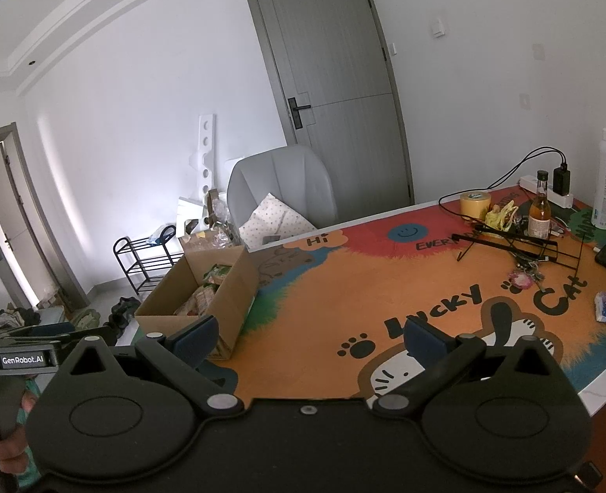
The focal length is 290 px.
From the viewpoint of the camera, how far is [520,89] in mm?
675

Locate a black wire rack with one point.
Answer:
(516, 244)

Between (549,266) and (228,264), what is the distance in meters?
0.633

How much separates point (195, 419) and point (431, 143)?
1.888 metres

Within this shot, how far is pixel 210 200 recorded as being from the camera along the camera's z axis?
6.432 feet

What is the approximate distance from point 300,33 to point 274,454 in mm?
2236

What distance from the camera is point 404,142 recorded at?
202.6 centimetres

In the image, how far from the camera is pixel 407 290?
1.567 feet

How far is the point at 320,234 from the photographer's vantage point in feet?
2.496

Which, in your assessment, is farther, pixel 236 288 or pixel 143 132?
pixel 143 132

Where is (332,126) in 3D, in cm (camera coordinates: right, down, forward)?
(21.3, -86.6, 198.5)

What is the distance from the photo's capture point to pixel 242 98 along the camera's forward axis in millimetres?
1873

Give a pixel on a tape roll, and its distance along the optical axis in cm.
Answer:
[475,203], 59.1 cm

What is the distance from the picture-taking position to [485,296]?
0.402 meters

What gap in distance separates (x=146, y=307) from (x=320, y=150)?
1840mm

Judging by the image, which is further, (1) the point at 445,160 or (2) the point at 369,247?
(1) the point at 445,160

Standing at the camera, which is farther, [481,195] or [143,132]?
[143,132]

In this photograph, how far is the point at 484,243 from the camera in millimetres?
515

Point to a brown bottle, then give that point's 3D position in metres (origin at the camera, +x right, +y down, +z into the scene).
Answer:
(539, 214), at (0.476, -0.065, 0.445)

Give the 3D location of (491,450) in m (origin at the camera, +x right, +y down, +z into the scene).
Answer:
(0.034, 0.037, 0.035)
